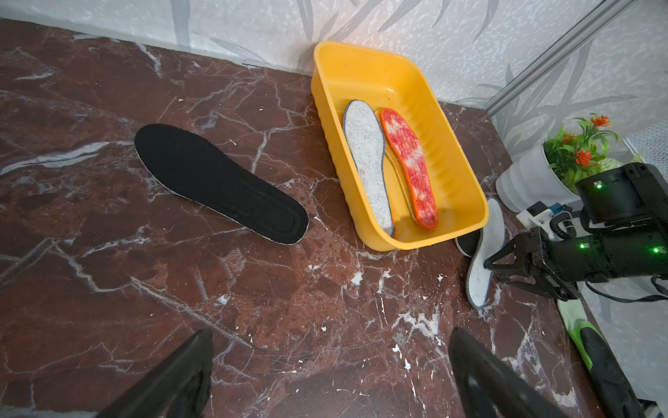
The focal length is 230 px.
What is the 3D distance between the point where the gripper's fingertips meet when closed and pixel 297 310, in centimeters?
20.9

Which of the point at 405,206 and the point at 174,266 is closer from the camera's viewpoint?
the point at 174,266

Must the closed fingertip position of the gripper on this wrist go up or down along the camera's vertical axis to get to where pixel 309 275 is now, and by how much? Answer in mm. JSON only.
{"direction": "down", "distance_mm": 33}

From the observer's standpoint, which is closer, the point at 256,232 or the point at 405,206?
the point at 256,232

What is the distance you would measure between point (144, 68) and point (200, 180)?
0.187 metres

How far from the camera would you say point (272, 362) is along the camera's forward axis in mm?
257

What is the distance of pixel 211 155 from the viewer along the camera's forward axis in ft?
1.024

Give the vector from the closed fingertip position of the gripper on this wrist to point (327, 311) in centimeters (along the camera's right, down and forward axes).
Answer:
(-0.7, 7.4, 20.6)

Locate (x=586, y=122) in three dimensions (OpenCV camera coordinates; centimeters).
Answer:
(45.4, -14.3, 41.8)

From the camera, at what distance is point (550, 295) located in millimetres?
373

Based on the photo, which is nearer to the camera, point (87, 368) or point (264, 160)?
point (87, 368)

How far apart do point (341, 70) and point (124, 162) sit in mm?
372

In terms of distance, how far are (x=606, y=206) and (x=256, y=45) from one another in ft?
1.877

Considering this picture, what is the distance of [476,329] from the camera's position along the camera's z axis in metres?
0.381

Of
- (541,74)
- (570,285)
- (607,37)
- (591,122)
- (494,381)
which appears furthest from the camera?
(541,74)

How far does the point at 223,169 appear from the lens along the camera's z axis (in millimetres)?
311

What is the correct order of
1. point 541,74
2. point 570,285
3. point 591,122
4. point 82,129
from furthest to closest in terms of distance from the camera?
point 541,74 → point 591,122 → point 570,285 → point 82,129

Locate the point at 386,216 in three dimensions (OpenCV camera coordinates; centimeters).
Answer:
(8.2, 1.2, 35.9)

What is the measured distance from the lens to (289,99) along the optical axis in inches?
16.34

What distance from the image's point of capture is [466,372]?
0.082 m

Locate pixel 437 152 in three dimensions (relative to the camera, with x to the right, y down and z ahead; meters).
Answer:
(0.208, -0.102, 0.465)

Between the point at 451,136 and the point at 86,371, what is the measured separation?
56.0cm

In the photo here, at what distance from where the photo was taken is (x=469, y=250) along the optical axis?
0.430 meters

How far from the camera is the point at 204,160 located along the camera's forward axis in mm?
306

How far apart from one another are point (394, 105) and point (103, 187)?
0.509 meters

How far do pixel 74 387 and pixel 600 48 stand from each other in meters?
1.006

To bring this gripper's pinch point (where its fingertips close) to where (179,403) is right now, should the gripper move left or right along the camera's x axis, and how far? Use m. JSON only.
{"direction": "left", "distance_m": 0.052}
